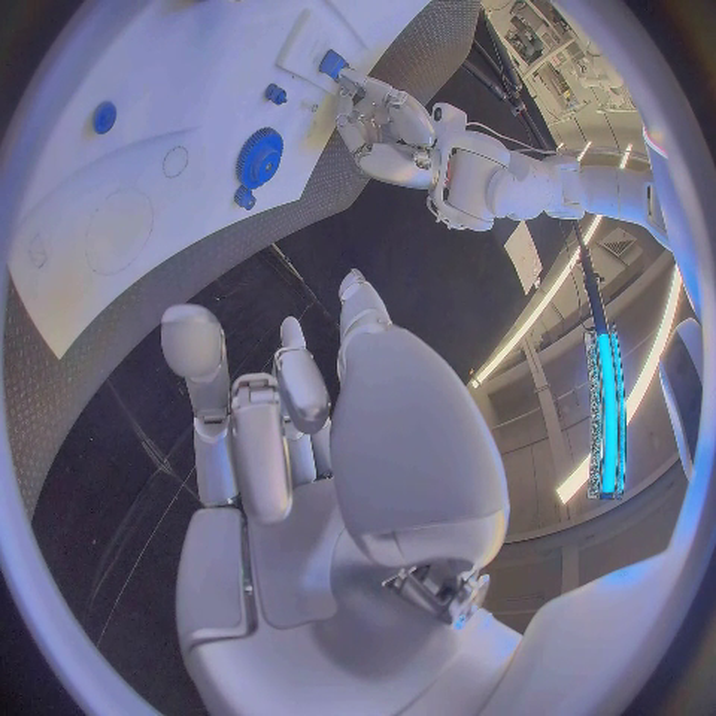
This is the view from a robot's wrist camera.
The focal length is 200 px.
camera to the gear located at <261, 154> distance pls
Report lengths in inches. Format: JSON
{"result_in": 6.1}
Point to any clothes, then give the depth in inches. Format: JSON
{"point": null, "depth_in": null}
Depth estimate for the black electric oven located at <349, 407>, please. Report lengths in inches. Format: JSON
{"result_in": null}
